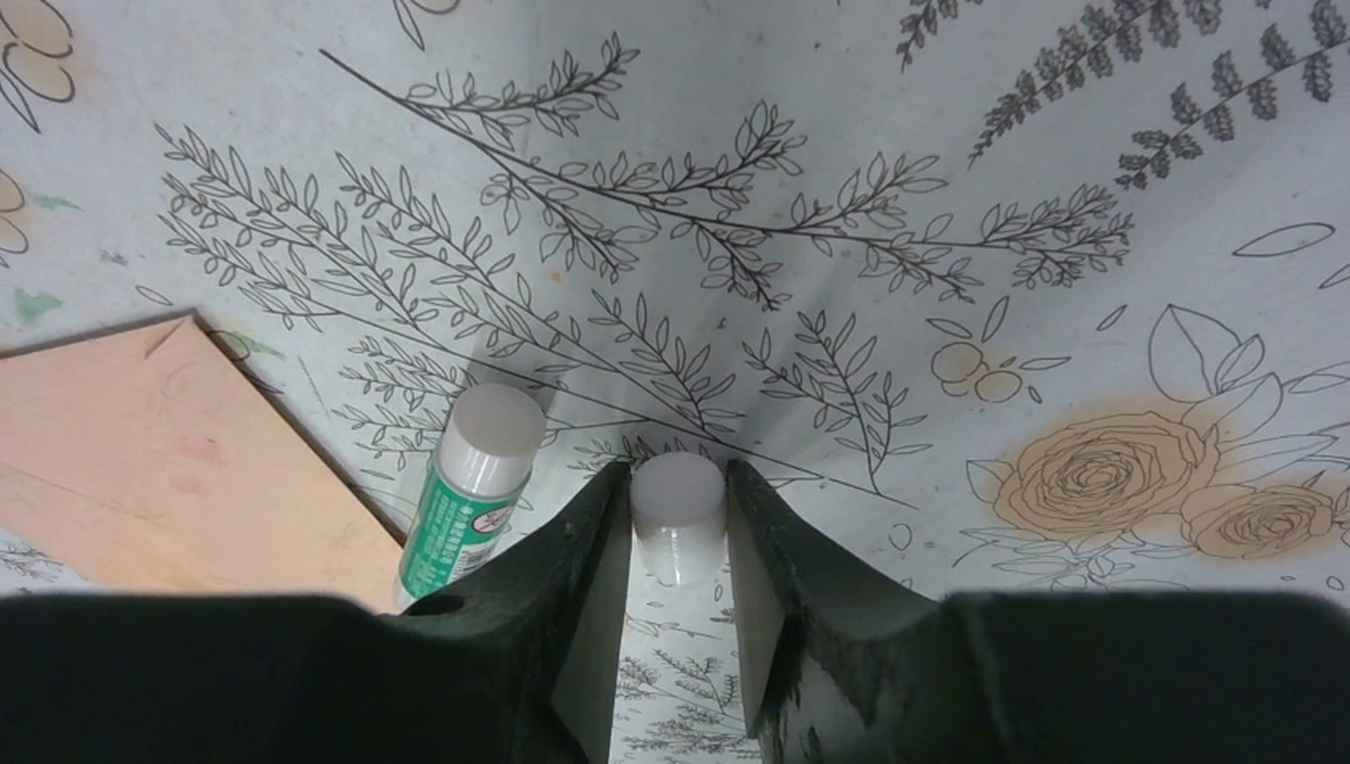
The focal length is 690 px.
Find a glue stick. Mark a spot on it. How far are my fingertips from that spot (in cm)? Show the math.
Where the fingertips would meet: at (677, 474), depth: about 14.9 cm
Glue stick: at (494, 428), depth: about 12.7 cm
Forward = object depth - fingertip depth = 12.7 - 14.9 = -2.2 cm
Right of the fingertips: about -3.4 cm
Down from the fingertips: about -1.1 cm
Straight-line distance = sqrt(forward^2 + right^2 + down^2) = sqrt((-2.2)^2 + (-3.4)^2 + (-1.1)^2) = 4.2 cm
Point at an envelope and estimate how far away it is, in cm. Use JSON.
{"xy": [166, 486], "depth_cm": 16.3}
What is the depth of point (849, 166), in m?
0.10
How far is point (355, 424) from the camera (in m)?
0.15
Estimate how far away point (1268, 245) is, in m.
0.10
